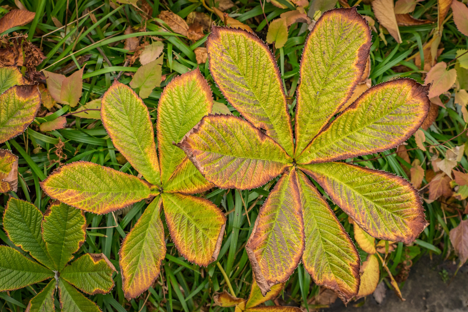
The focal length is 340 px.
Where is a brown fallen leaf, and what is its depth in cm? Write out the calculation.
Pixel: (231, 21)
Endpoints: (213, 9), (252, 32)
Size in the image = sqrt((252 - 213)**2 + (32 - 9)**2) = 45 px
Real size ~ 6.0 cm
Depth = focal length * real size / size in the image = 340 * 6.0 / 45 = 45.3 cm
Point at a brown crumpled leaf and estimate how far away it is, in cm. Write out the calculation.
Pixel: (410, 20)
Endpoints: (396, 18), (433, 22)
Size in the image = sqrt((433 - 396)**2 + (22 - 18)**2) = 37 px
Real size ~ 5.2 cm
Depth = focal length * real size / size in the image = 340 * 5.2 / 37 = 47.8 cm
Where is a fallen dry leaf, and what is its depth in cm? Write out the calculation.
Pixel: (440, 79)
Endpoints: (429, 98), (446, 64)
Size in the image = sqrt((446 - 429)**2 + (98 - 64)**2) = 38 px
Real size ~ 4.8 cm
Depth = focal length * real size / size in the image = 340 * 4.8 / 38 = 42.9 cm
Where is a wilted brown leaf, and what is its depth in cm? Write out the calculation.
Pixel: (174, 22)
Endpoints: (161, 11), (186, 31)
Size in the image = sqrt((186 - 161)**2 + (31 - 11)**2) = 32 px
Real size ~ 4.3 cm
Depth = focal length * real size / size in the image = 340 * 4.3 / 32 = 45.7 cm
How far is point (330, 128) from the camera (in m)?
0.330
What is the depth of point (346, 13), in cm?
31.5
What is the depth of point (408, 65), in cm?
48.4
